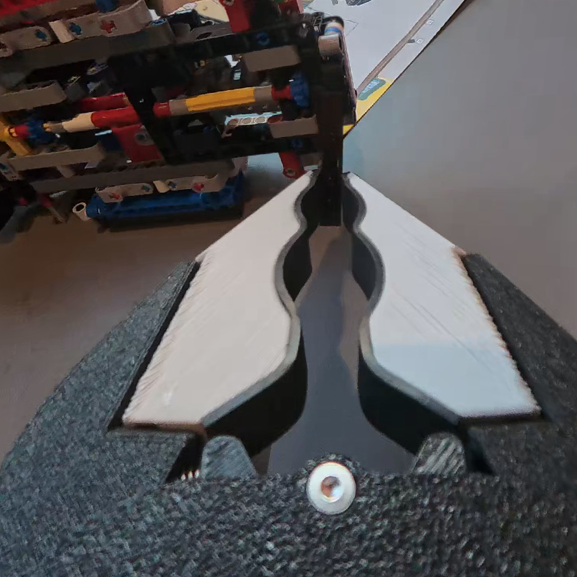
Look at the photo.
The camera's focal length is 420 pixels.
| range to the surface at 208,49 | 16 centimeters |
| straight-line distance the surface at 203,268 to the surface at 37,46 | 15 centimeters |
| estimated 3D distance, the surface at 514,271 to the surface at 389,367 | 13 centimeters |
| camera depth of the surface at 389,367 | 7 centimeters |
